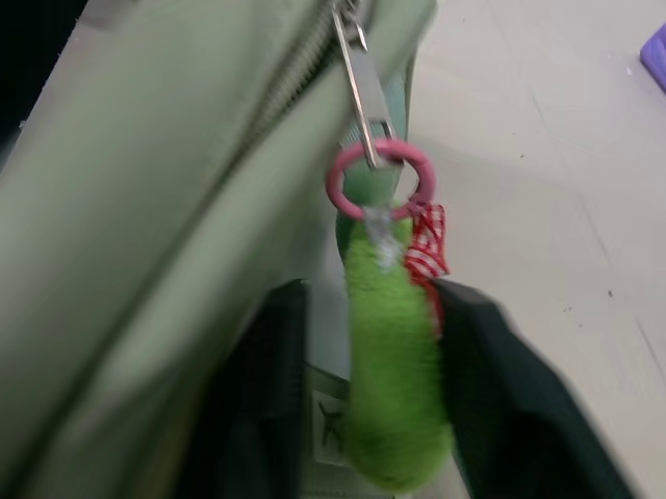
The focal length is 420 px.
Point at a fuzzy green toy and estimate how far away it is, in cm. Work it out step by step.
Pixel: (399, 439)
Edge pixels: (352, 358), (440, 357)
Span in pixels = sqrt((440 - 352)^2 + (358 - 357)^2) = 88 px
True span: about 1.8 cm
Distance = focal length * true span / span in pixels = 420 * 1.8 / 88 = 8.6 cm
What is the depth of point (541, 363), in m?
0.068
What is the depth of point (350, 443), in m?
0.087
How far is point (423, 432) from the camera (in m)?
0.080
